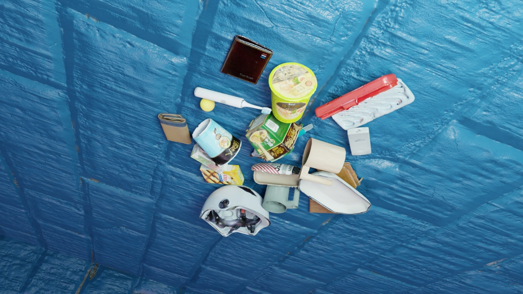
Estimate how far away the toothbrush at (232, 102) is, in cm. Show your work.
Edges: (194, 90), (271, 111)
Physical size across the view ≈ 20.7 cm
Size in the image = √((271 − 194)² + (111 − 90)²) = 80 px
Focal length ≈ 370 px
Depth = focal length × physical size / size in the image = 370 × 20.7 / 80 = 95.7 cm
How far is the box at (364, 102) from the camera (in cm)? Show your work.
Edges: (321, 119), (402, 81)
Physical size across the view ≈ 21.7 cm
Size in the image = √((402 − 321)² + (119 − 81)²) = 89 px
Depth = focal length × physical size / size in the image = 370 × 21.7 / 89 = 90.2 cm
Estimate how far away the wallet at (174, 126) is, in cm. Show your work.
Edges: (158, 114), (191, 142)
Physical size across the view ≈ 13.5 cm
Size in the image = √((191 − 158)² + (142 − 114)²) = 43 px
Depth = focal length × physical size / size in the image = 370 × 13.5 / 43 = 116.2 cm
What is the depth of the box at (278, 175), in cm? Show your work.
Edges: (251, 169), (299, 173)
Physical size across the view ≈ 15.7 cm
Size in the image = √((299 − 251)² + (173 − 169)²) = 48 px
Depth = focal length × physical size / size in the image = 370 × 15.7 / 48 = 121.0 cm
